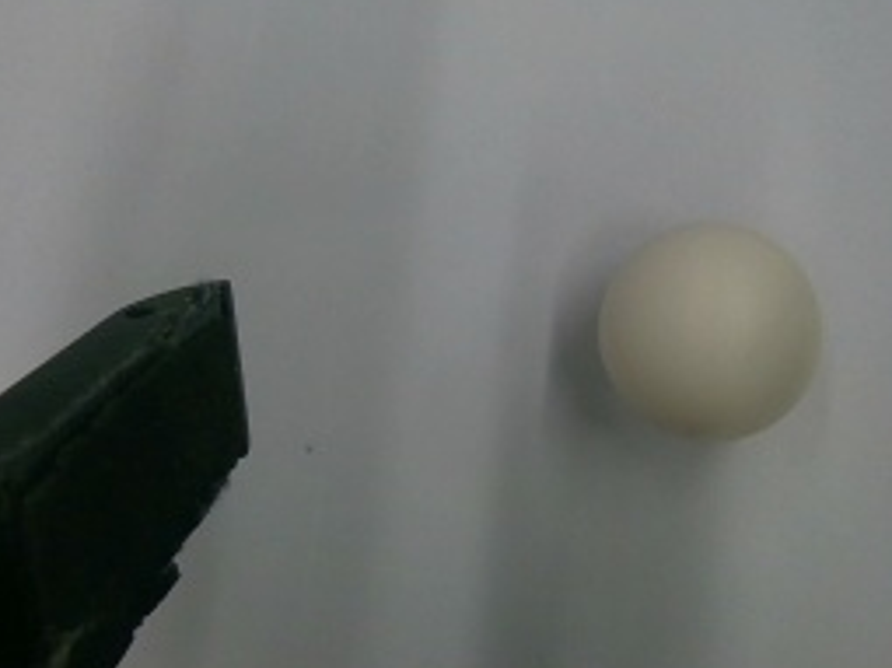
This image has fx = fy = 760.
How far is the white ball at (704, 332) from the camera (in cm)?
13.3
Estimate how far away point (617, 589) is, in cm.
15.8
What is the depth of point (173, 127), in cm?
18.0
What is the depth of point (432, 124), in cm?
17.6
